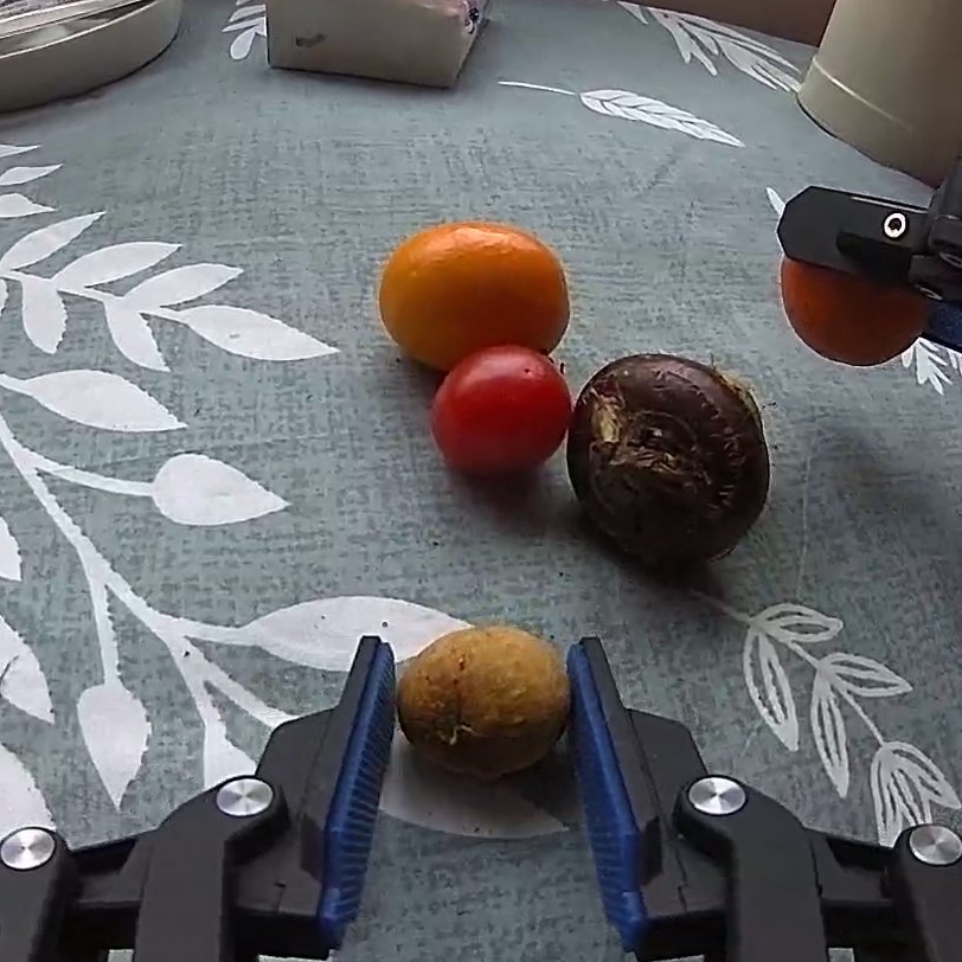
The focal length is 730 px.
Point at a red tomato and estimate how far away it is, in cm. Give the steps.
Location: (500, 410)
Edges: (430, 412), (572, 412)
Apparent size = 572 − 430 = 142 px
Actual size ≈ 2.9 cm
Distance from the camera = focal length × actual size / apparent size = 730 × 2.9 / 142 = 14.9 cm
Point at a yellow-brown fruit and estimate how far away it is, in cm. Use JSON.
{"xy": [482, 703], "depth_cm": 10.7}
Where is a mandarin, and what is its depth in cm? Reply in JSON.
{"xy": [474, 294], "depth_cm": 15.8}
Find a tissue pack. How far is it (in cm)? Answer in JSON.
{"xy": [380, 5], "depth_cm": 26.5}
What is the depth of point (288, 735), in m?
0.095
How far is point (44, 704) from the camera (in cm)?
11.2
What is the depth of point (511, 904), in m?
0.105
